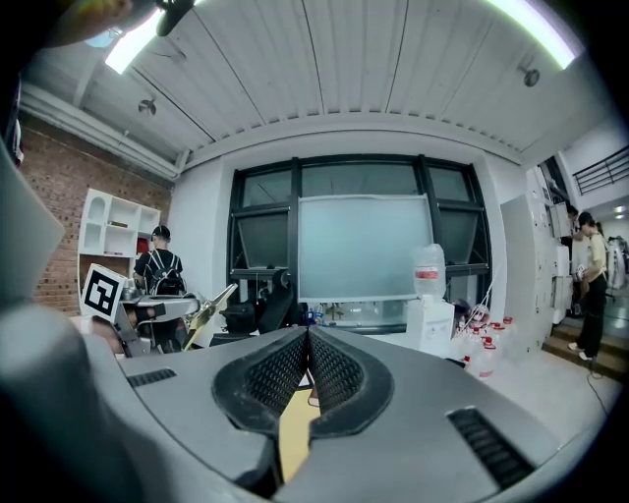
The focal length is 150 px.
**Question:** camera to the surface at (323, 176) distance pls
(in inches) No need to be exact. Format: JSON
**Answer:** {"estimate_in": 71}

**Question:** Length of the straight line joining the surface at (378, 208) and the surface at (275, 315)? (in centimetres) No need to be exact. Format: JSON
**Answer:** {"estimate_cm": 156}

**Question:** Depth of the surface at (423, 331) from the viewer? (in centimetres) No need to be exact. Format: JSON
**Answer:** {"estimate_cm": 89}

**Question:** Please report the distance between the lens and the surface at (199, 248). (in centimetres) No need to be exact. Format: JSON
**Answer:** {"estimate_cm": 154}

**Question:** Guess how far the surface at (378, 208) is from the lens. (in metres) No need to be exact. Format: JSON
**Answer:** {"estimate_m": 1.61}

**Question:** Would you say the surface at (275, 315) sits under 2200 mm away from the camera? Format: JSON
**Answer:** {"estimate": true}

